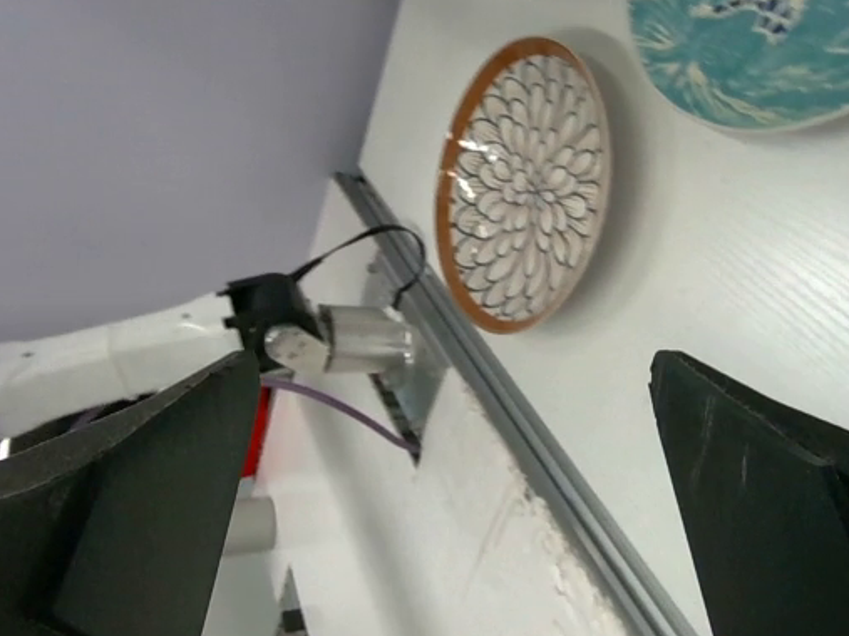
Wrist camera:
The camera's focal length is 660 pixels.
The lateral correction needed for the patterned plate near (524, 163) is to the right.
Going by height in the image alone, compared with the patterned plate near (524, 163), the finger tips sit lower.
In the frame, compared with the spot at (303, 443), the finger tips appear higher.
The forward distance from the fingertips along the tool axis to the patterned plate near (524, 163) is 0.292 meters.
